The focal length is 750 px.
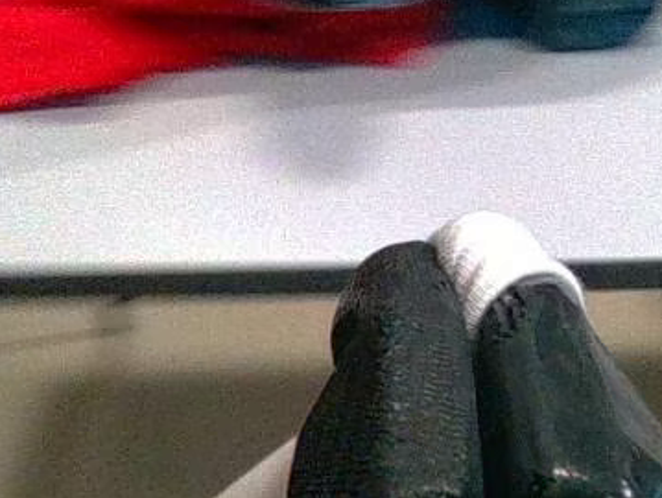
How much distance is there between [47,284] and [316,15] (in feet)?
0.617

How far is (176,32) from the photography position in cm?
37.9

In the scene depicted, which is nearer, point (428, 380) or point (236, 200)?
point (428, 380)

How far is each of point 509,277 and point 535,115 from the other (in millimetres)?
294

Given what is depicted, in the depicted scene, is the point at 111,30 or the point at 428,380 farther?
the point at 111,30

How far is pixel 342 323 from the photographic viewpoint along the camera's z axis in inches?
2.99

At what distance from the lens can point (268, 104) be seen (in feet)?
1.175

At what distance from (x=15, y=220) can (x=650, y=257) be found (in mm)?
244

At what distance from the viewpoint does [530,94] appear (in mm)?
366

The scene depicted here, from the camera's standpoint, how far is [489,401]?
0.065 metres

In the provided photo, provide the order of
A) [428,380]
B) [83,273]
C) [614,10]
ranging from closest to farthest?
[428,380] → [83,273] → [614,10]

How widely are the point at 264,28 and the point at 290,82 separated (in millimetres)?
33

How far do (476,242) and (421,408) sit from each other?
0.032 meters

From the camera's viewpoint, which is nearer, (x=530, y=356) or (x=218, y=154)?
(x=530, y=356)

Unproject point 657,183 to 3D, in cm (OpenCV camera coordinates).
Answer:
(14.1, -2.8, 31.3)

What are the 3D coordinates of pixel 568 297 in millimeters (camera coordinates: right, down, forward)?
(25, 5, 76)

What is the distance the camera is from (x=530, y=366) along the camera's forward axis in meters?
0.065

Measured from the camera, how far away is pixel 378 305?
73mm

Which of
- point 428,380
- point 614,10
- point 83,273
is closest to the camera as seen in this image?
point 428,380

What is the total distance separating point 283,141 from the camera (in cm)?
33.7

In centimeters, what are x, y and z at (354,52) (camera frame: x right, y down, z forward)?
(1.3, -10.1, 38.5)

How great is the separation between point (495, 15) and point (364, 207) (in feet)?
0.558

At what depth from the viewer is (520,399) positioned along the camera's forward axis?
0.206 ft
